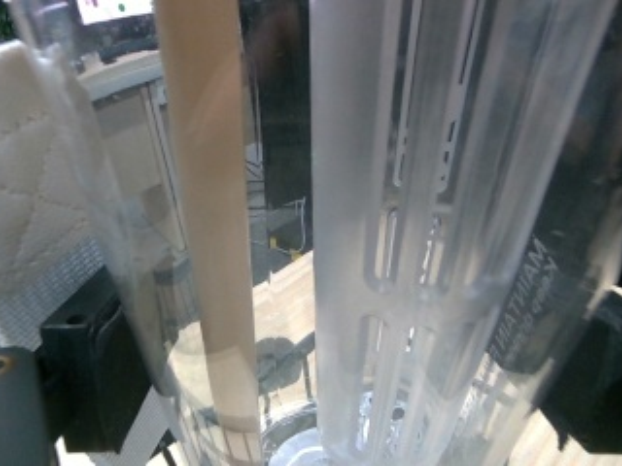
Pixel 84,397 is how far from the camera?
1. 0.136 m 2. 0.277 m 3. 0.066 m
3
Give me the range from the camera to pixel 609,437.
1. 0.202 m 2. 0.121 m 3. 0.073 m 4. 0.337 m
3
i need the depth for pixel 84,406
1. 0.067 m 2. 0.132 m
1
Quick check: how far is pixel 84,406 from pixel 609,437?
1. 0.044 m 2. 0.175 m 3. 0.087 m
3
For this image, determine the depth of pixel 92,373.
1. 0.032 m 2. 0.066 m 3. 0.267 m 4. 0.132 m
2
